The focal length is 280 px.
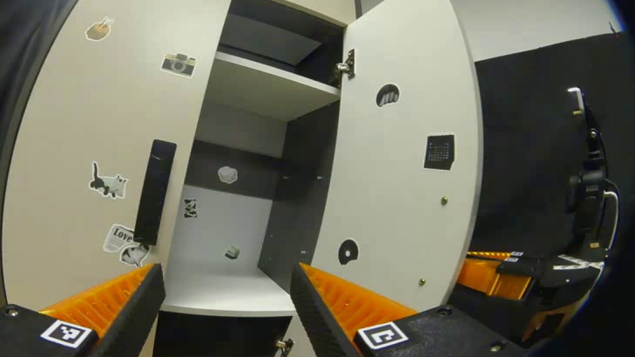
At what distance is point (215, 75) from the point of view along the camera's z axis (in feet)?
1.42

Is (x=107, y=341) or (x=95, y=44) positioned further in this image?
(x=95, y=44)

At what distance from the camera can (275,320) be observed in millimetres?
462

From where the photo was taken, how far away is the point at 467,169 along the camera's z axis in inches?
9.27

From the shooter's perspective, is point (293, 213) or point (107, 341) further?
point (293, 213)

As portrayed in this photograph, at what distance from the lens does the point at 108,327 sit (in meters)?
0.07

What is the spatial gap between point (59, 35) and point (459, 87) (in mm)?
514

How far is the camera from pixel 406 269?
27.5 centimetres

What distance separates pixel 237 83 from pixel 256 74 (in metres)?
0.07

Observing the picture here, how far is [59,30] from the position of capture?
8.18 inches

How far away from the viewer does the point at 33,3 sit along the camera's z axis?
0.37 meters

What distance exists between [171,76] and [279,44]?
0.35 m

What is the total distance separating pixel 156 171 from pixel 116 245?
131 mm

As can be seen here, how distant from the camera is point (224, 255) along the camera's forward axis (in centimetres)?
67.7

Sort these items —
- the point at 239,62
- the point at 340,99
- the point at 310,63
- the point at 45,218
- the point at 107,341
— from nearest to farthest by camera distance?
the point at 107,341 < the point at 45,218 < the point at 239,62 < the point at 340,99 < the point at 310,63

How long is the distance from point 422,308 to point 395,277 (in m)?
0.06

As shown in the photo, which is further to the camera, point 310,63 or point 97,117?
point 310,63

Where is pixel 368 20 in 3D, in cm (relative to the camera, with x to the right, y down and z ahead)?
(10.6, -28.8, 39.6)

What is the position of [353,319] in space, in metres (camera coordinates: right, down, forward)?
(0.019, 0.065, 0.102)

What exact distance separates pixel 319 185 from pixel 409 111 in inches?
9.91

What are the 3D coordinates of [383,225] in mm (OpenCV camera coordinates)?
(81, 63, 325)

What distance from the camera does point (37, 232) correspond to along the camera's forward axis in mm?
215

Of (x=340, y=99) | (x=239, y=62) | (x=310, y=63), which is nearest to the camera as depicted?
(x=239, y=62)
